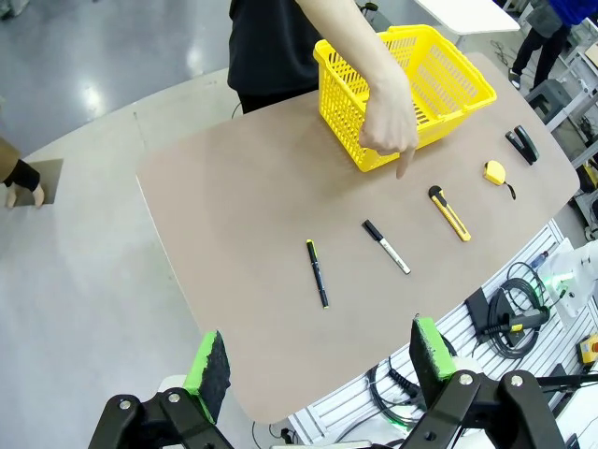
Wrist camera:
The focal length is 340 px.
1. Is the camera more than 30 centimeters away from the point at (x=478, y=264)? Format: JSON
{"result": true}
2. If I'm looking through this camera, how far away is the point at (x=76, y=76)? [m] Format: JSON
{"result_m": 1.809}
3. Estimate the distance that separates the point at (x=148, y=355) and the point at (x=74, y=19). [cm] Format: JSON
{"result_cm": 275.3}
